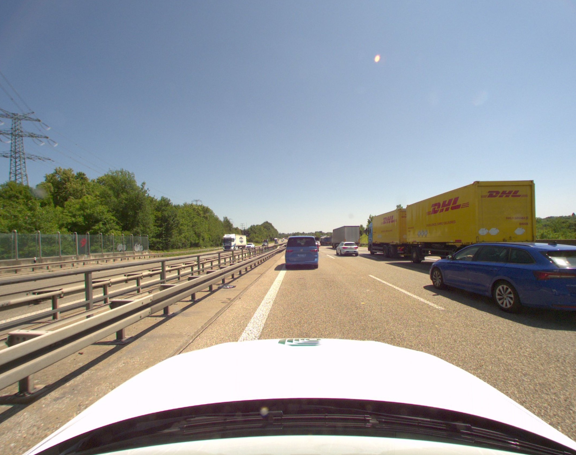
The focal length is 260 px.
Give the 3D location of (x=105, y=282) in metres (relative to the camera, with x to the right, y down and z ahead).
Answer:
(-4.47, 1.34, 6.50)

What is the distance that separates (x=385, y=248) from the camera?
2331 cm

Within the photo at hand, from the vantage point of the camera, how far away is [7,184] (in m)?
46.7

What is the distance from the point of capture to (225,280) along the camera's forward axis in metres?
9.29

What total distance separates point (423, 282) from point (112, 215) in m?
44.2

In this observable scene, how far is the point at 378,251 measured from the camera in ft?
82.6

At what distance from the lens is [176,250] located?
59.3 meters

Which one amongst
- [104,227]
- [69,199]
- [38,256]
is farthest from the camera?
[69,199]

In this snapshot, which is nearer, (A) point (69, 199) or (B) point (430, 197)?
(B) point (430, 197)

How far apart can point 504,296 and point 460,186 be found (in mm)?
8426

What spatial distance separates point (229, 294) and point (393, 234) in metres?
17.2

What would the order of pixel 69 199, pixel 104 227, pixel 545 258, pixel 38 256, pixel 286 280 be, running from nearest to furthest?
pixel 545 258 < pixel 286 280 < pixel 38 256 < pixel 104 227 < pixel 69 199

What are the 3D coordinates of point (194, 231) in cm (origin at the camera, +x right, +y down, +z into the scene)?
(-2438, 132, 6944)

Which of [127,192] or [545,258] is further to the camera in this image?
[127,192]

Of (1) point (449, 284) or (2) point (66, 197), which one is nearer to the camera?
(1) point (449, 284)

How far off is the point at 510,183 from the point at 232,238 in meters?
57.0

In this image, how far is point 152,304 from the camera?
420cm

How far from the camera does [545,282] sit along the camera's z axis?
14.6ft

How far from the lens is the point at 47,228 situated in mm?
28577

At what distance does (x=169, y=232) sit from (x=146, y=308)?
5532cm

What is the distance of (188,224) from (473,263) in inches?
2905

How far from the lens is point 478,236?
1087cm

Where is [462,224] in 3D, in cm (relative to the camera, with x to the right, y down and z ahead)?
(820, -14, 1203)
